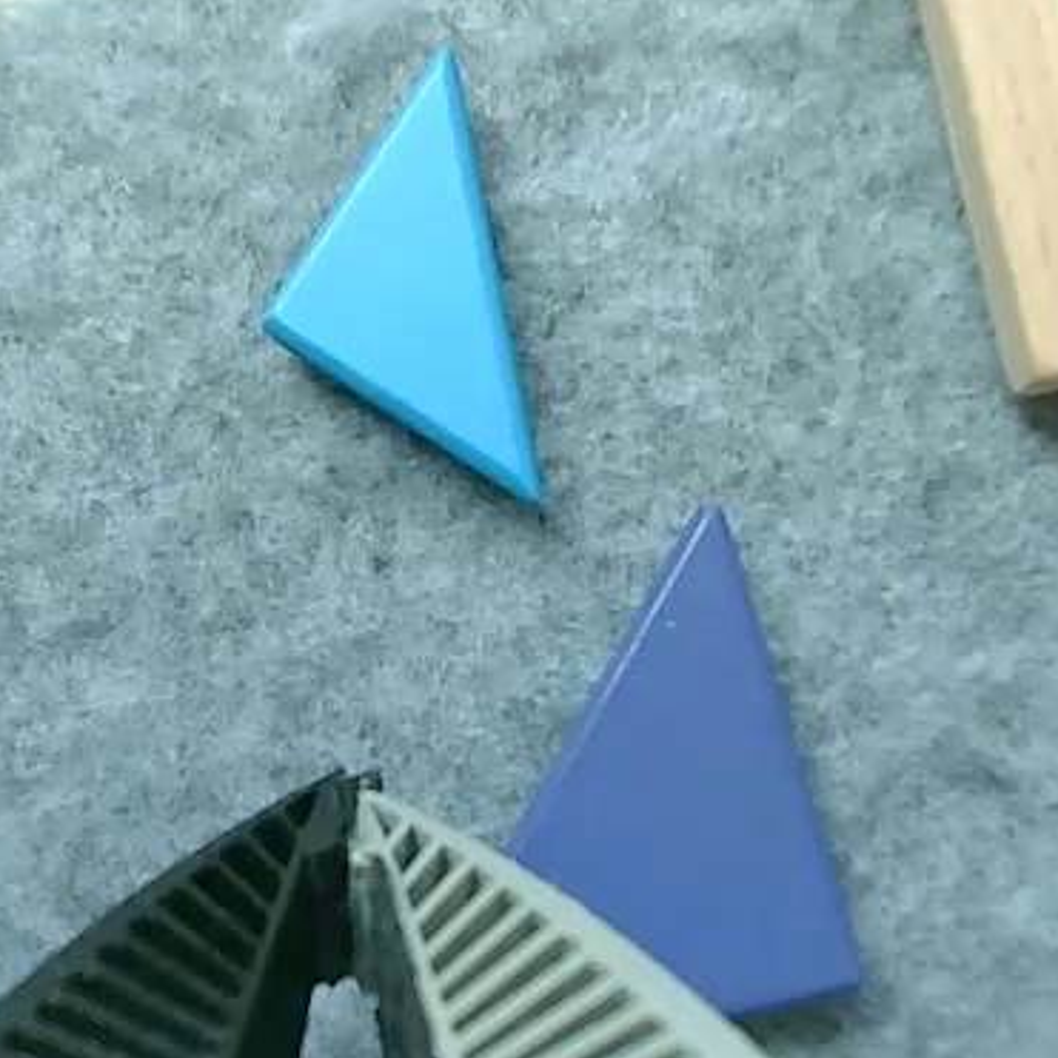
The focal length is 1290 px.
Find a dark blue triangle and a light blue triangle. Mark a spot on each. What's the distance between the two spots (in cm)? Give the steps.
Dark blue triangle: at (688, 779), depth ≈ 12.0 cm
Light blue triangle: at (417, 280), depth ≈ 12.8 cm
Offset across the image ≈ 5.5 cm
Depth offset = 12.8 - 12.0 = 0.8 cm
Distance = sqrt(offset across the image^2 + depth offset^2) = sqrt(5.5^2 + 0.8^2) = 5.6 cm
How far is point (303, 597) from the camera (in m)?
0.138
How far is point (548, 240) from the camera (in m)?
0.135
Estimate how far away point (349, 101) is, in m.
0.140
